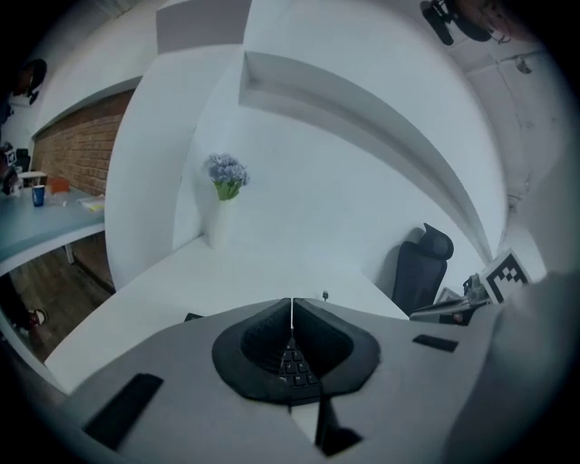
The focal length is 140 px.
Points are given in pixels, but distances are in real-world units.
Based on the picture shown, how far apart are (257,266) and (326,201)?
373 mm

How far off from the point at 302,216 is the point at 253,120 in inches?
17.04

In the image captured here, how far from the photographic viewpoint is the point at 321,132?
483mm

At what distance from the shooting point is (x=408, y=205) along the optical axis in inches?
24.19

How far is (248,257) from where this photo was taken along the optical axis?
461 mm

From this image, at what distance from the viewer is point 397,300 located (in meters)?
0.59

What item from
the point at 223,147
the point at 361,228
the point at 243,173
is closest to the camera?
the point at 243,173

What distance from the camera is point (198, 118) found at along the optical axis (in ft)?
0.87

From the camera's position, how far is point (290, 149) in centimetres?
48.7

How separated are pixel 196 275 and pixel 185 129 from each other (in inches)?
15.48

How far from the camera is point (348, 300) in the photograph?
1.261ft

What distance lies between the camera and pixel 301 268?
50.6 centimetres

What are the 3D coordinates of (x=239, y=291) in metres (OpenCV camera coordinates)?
(-0.119, 0.141, 0.290)

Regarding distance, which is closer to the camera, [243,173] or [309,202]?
[243,173]

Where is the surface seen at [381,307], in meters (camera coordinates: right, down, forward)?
(0.312, 0.266, 0.383)

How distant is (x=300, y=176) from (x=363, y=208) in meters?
0.33

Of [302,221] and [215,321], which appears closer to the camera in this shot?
[215,321]

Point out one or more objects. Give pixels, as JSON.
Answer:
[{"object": "keyboard", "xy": [292, 364]}]
